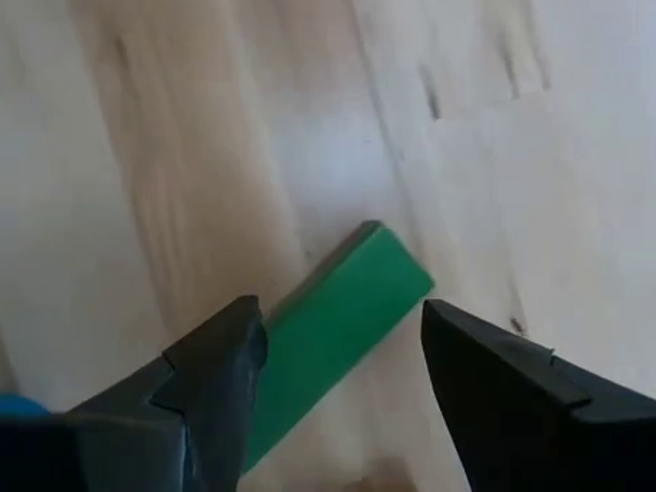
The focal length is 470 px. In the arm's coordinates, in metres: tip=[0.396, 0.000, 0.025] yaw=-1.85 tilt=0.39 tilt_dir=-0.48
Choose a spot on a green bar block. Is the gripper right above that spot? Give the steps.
Green bar block: at (352, 303)
Where the gripper would land: (339, 307)
Offset right in the image ≈ 0.004 m
Offset up in the image ≈ 0.000 m
Image right, in the arm's axes = (cos(yaw), sin(yaw)) = (cos(-1.85), sin(-1.85)) = (-0.276, -0.961)
Image up, in the arm's axes = (-sin(yaw), cos(yaw)) = (0.961, -0.276)
Move = offset right * image right + offset up * image up = 0.004 * (-0.276, -0.961) + 0.000 * (0.961, -0.276) = (-0.001, -0.004) m
New position = tip + move = (0.396, 0.000) + (-0.001, -0.004) = (0.395, -0.004) m
Distance to move = sqrt((-0.001)^2 + (-0.004)^2) = 0.004 m
Lined up (within 0.02 m)? 0.004 < 0.02, so yes
